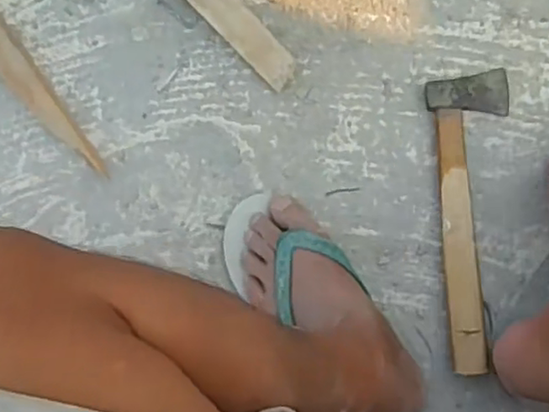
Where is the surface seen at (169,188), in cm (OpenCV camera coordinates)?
(-11.5, -2.1, 74.8)

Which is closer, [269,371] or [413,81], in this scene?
[269,371]

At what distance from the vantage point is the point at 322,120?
0.706 metres

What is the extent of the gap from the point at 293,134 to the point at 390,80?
12.2 centimetres

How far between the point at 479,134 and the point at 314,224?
200 millimetres

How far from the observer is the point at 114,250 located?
0.758 metres

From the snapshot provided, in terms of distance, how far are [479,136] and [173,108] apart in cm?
34.3

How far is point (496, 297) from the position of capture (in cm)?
65.9

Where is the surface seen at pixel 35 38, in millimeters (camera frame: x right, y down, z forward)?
(-278, -199, 787)

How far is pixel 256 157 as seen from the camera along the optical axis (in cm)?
72.2

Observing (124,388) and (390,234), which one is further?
(390,234)

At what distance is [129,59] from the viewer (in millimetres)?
765

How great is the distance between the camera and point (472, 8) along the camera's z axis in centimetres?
66.8

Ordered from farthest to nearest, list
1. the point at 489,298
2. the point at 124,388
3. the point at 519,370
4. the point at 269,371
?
the point at 489,298, the point at 519,370, the point at 269,371, the point at 124,388

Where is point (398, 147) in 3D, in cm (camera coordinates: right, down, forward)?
(13.4, -6.3, 68.6)

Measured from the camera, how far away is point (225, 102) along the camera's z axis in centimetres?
73.3

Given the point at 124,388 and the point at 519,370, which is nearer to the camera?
the point at 124,388

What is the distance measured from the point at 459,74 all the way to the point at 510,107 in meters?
0.065

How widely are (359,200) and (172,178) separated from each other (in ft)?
0.697

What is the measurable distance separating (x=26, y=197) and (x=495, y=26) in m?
0.565

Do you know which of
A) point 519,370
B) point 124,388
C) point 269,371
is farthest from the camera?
point 519,370

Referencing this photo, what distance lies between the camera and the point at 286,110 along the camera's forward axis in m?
0.715

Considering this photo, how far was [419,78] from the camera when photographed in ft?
2.235
